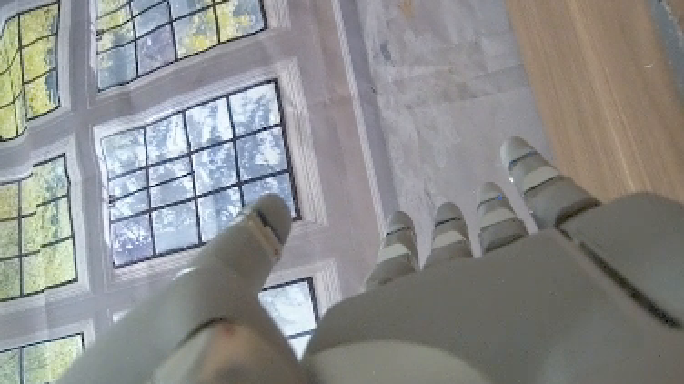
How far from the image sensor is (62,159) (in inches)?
24.17

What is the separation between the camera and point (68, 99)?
0.62 meters

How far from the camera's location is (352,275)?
18.56 inches

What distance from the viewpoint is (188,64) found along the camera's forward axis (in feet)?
1.81

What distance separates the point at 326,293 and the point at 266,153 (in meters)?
0.17

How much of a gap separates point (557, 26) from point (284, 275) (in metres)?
0.37

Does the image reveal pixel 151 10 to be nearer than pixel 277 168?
No

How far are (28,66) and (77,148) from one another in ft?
0.54

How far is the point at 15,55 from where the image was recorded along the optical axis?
0.68 meters

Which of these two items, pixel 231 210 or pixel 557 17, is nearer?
pixel 557 17

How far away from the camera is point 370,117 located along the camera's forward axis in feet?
1.58

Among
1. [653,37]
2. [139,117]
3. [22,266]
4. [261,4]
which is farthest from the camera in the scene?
[22,266]

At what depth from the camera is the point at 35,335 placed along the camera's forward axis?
626mm

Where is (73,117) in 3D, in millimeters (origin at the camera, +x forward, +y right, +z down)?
(611, -377, -100)

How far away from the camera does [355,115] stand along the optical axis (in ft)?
1.59

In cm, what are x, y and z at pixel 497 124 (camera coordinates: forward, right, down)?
(45.3, 18.3, -7.2)

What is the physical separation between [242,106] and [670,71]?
17.52 inches

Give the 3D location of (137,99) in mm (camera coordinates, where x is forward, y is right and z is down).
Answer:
(577, -276, -118)

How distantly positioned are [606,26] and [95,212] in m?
0.62

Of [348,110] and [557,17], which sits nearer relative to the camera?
[557,17]

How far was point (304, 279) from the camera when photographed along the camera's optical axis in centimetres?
48.6

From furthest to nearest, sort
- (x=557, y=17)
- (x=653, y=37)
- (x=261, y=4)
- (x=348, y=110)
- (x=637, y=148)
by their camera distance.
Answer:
(x=261, y=4) > (x=348, y=110) > (x=557, y=17) > (x=637, y=148) > (x=653, y=37)

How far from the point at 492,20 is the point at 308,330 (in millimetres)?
402
